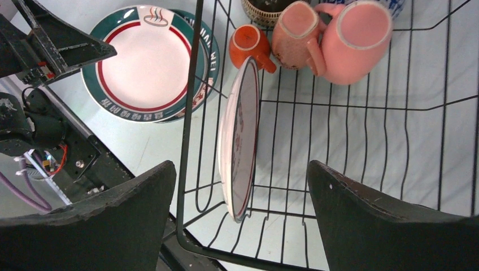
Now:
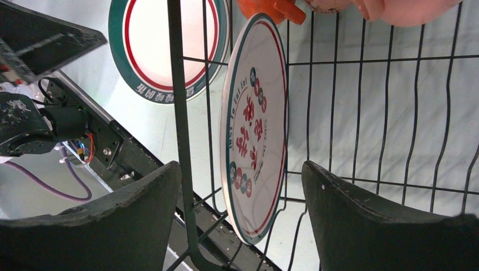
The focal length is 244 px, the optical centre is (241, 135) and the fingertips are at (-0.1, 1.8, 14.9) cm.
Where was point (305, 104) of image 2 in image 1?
[271, 132]
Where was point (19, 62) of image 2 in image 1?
[59, 55]
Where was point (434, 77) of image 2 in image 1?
[357, 119]
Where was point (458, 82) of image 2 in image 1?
[371, 124]
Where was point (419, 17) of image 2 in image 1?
[347, 79]
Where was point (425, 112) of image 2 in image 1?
[352, 144]
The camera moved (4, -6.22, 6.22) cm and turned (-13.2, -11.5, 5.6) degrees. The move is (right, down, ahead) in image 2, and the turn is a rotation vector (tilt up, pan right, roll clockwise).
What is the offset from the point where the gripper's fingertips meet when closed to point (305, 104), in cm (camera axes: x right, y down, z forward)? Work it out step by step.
Match in image 1: (271, 132)
Lens distortion: small
Corrected for the turn = (271, 132) rotated by (13.2, 11.5, -5.6) degrees = (321, 67)
Parallax in y = 67 - 104 = -37 px
Pixels from centre = 67 - 135 = -68 px
Depth = (focal length · move down - pixels from centre · move ahead) / parallax = (244 · (-6.22) - (-68) · 6.22) / (-37) = (-1517.68 - (-422.96)) / (-37) = -1094.72 / (-37) = 29.6 cm
Right of the camera = (x - centre x) · depth / focal length = (305 - 241) · 29.6 / 244 = 7.8 cm
Down from the camera = (y - centre y) · depth / focal length = (104 - 135) · 29.6 / 244 = -3.8 cm
Offset = (right, down, depth) - fingertips = (7.8, -3.8, 29.6) - (-0.1, 1.8, 14.9) = (7.9, -5.6, 14.7) cm
Between the fingers? no
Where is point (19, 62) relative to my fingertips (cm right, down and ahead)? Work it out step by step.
Match in image 1: (59, 55)
Lens distortion: small
Corrected for the turn = (59, 55) rotated by (13.2, 11.5, -5.6) degrees = (105, 18)
Parallax in x = 105 - 19 = 86 px
Pixels from centre = 105 - 241 = -136 px
Depth = (focal length · move right - pixels from centre · move ahead) / parallax = (244 · 4 - (-136) · 6.22) / 86 = (976 - (-845.92)) / 86 = 1821.92 / 86 = 21.2 cm
Right of the camera ≈ -19.6 cm
Down from the camera ≈ -6.4 cm
Offset = (right, down, depth) - fingertips = (-19.6, -6.4, 21.2) - (-0.1, 1.8, 14.9) = (-19.5, -8.2, 6.3) cm
Between the fingers? no
